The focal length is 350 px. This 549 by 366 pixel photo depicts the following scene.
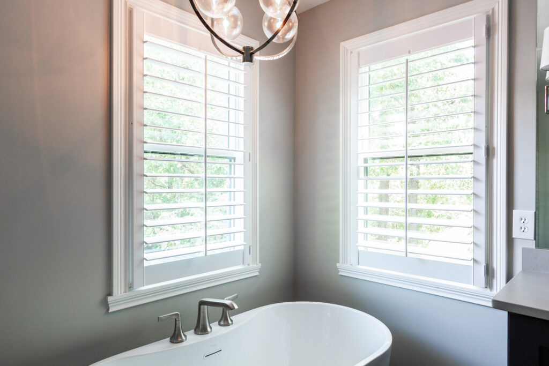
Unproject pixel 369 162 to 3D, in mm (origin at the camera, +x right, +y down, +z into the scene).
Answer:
(601, -129, 2197)

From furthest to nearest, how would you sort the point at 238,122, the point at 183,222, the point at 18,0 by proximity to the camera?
the point at 238,122
the point at 183,222
the point at 18,0

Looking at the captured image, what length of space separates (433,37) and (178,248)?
1.79m

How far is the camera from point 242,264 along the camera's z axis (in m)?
2.16

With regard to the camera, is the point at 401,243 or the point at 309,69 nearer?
the point at 401,243

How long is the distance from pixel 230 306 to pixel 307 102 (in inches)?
59.2

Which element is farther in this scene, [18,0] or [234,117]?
[234,117]

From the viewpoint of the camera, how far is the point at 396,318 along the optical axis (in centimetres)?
202

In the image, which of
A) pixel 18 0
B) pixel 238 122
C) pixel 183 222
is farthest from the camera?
pixel 238 122

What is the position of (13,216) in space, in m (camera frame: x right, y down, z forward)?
(-1.01, 0.13, 1.33)

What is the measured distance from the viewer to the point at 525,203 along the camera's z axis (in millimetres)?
1581

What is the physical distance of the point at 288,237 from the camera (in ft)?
8.24

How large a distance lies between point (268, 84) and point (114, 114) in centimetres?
108

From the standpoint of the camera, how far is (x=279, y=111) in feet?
7.96

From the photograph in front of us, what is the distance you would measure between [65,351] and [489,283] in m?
1.96

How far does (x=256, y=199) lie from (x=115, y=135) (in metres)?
0.96

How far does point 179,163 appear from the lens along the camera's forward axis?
1.82 meters

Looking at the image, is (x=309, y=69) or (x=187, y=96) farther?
(x=309, y=69)

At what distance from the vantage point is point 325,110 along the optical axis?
7.79ft

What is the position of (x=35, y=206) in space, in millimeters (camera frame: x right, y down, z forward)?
(-959, 93, 1388)

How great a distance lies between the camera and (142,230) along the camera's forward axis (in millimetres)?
1671

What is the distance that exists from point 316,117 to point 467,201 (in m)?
1.11

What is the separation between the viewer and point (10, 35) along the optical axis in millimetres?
1325
